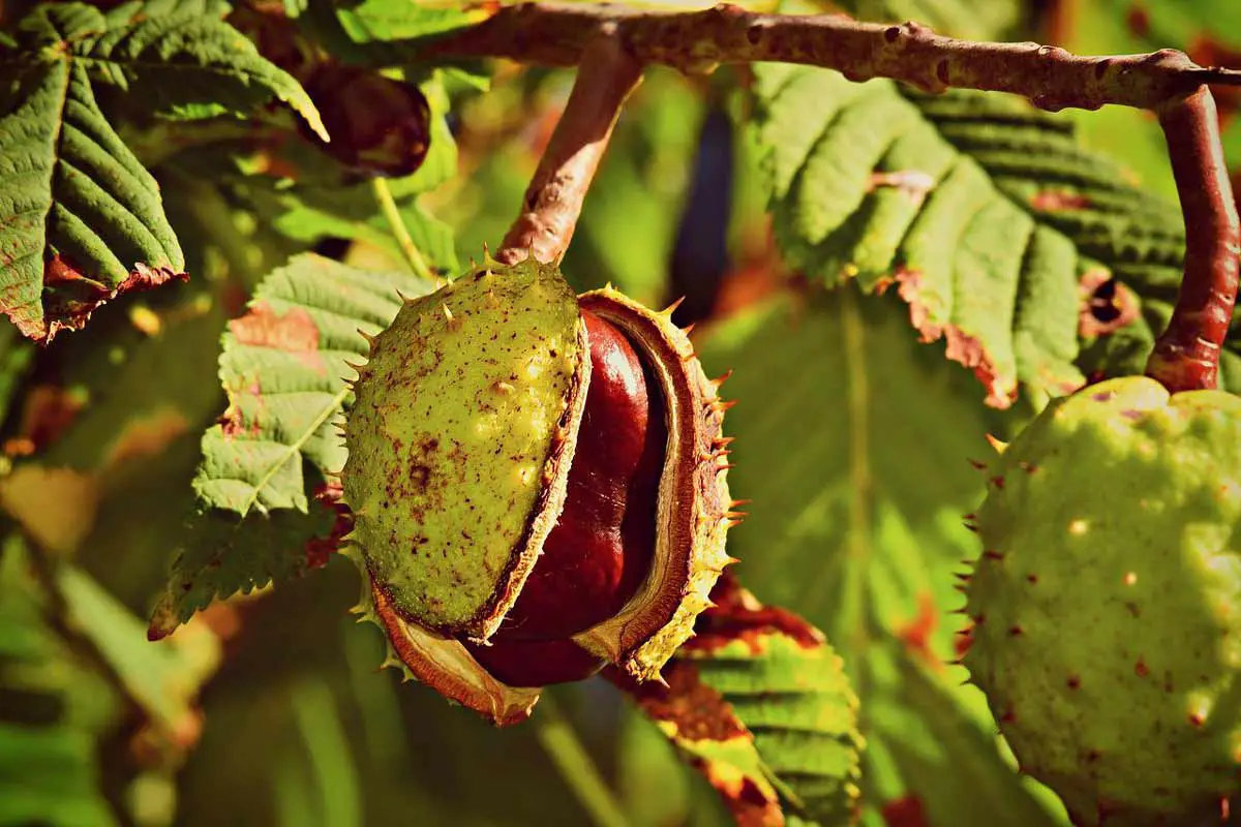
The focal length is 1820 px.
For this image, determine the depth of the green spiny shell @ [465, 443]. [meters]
0.212 meters
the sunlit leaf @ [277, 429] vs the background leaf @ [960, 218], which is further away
the background leaf
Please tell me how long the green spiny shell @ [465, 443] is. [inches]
1.7 inches
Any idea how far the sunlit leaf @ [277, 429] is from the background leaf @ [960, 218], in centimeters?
11.1 centimeters
